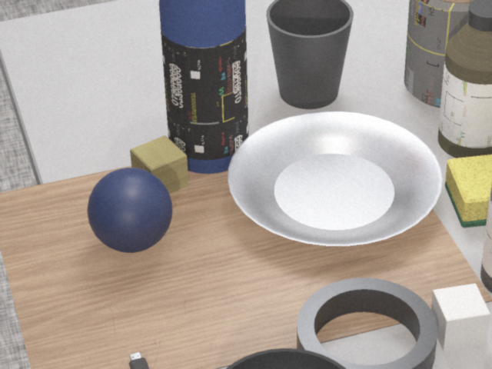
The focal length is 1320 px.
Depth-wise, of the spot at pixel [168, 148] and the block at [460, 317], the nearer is the block at [460, 317].
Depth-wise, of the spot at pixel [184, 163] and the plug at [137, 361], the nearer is the plug at [137, 361].
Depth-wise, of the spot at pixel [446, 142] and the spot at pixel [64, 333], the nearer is the spot at pixel [64, 333].
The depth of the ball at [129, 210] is 1.004 meters.
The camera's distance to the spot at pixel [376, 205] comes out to 1.081 meters.
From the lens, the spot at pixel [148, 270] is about 1.033 meters away.
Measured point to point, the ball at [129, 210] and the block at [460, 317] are 0.260 meters apart.
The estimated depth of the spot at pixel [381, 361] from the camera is 0.955 meters.
